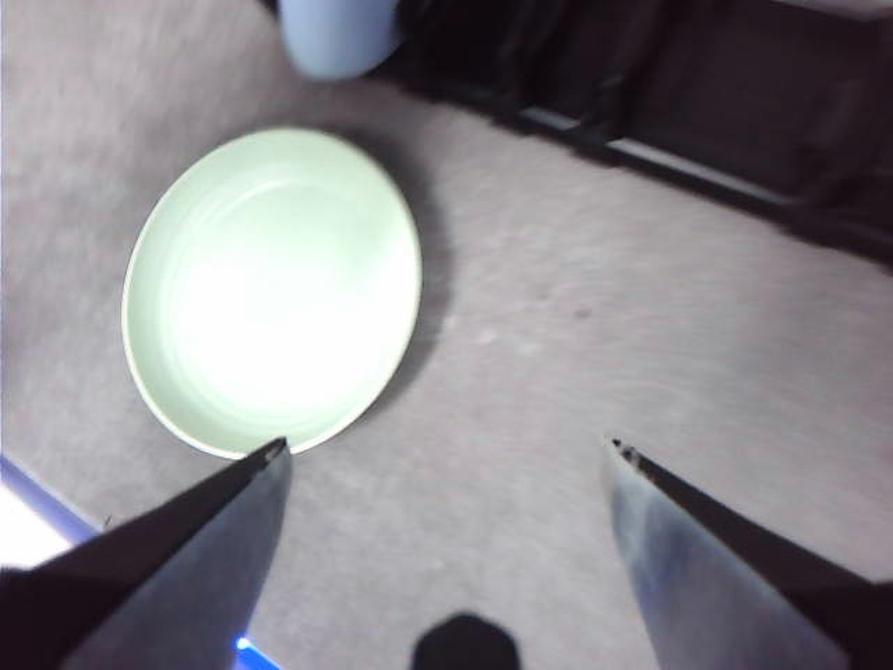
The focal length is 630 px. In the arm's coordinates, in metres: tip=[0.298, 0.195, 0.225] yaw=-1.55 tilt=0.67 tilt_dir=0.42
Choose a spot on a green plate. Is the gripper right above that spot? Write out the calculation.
Green plate: at (274, 285)
Spot straight below the gripper: (570, 473)
Gap right in the image ≈ -0.183 m
Gap up in the image ≈ 0.115 m
Image right, in the arm's axes = (cos(yaw), sin(yaw)) = (cos(-1.55), sin(-1.55)) = (0.021, -1.000)
Image up, in the arm's axes = (-sin(yaw), cos(yaw)) = (1.000, 0.021)
Move = gap right * image right + gap up * image up = -0.183 * (0.021, -1.000) + 0.115 * (1.000, 0.021) = (0.111, 0.185) m
Target = tip + move = (0.298, 0.195) + (0.111, 0.185) = (0.409, 0.380) m
Length of the move = sqrt(0.111^2 + 0.185^2) = 0.216 m
Lined up (within 0.02 m)? 0.216 >= 0.02, so no
